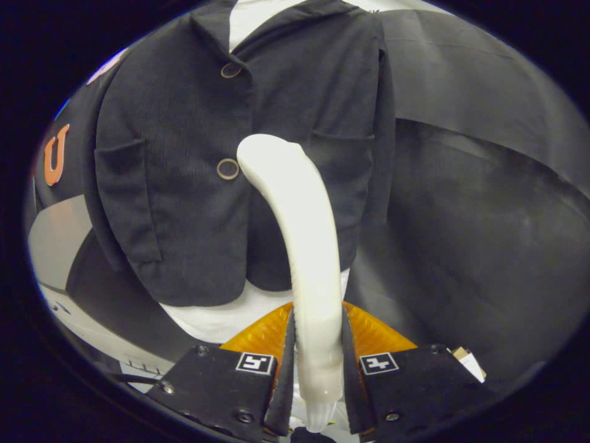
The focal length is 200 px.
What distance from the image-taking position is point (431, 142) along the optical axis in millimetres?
320

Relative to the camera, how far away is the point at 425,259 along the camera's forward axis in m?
0.420

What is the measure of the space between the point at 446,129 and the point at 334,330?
1.482ft

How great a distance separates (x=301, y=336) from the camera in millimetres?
99

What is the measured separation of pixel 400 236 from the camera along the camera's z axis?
1.582 ft

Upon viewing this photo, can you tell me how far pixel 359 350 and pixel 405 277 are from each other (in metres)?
0.517

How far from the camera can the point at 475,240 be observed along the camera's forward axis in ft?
0.922

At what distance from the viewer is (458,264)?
12.92 inches

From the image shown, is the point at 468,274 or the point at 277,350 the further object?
the point at 468,274

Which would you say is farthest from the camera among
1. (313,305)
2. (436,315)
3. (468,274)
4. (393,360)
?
(436,315)

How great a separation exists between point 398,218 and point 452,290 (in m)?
0.270

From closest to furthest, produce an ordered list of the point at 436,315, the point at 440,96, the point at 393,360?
the point at 393,360, the point at 440,96, the point at 436,315

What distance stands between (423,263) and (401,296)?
168mm

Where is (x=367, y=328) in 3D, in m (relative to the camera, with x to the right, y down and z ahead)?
(0.040, 0.073, 0.095)

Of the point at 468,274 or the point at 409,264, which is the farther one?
the point at 409,264

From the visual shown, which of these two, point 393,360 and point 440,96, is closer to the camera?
point 393,360

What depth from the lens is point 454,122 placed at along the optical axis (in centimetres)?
25.2

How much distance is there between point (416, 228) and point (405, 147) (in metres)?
0.233

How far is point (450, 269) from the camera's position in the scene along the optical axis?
1.147 feet

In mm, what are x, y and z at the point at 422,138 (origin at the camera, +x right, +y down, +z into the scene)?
(275, -219, 335)

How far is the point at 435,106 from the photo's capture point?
0.272 metres

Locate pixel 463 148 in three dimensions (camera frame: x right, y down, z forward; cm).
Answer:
(32.9, -17.5, 26.1)

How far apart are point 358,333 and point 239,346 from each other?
0.219 ft
